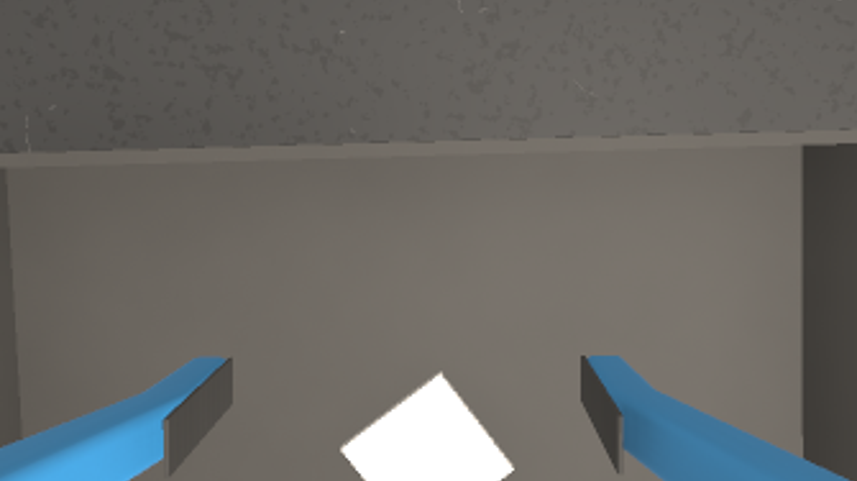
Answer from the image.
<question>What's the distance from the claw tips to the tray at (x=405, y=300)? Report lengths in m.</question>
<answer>0.086 metres</answer>
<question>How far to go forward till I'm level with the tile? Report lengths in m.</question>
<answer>0.084 metres</answer>
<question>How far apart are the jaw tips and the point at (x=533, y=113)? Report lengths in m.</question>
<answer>0.117 metres</answer>
